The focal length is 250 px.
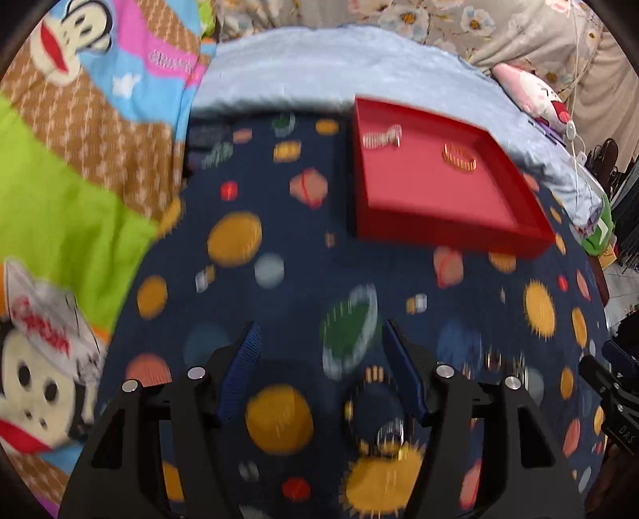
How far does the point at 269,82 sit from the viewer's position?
34.2 cm

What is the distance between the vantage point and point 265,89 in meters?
0.33

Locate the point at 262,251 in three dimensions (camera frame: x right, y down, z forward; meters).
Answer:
(-0.050, -0.007, 0.211)

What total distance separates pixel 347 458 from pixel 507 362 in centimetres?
16.5

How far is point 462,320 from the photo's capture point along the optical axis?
186 millimetres

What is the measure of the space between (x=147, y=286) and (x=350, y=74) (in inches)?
20.03

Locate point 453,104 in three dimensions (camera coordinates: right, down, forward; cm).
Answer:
(28.0, -32.5, 38.5)

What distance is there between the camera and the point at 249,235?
0.22 m

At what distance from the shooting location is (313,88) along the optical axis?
0.34 metres

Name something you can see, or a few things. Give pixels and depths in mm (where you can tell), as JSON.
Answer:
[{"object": "cartoon-print blanket", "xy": [80, 139]}, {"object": "red tray", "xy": [440, 228], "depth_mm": 196}, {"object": "gold bangle", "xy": [459, 156]}, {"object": "navy planet-print cloth", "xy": [303, 280], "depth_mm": 199}]

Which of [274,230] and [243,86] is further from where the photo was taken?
[243,86]

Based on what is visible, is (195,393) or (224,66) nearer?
(195,393)

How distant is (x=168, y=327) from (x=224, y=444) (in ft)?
0.33

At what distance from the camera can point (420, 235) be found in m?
0.21

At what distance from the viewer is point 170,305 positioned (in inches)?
6.99

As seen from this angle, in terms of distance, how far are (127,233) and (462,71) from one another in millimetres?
1217

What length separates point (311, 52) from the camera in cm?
50.0

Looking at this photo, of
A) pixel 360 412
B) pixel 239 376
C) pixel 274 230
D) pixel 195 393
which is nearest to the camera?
pixel 195 393
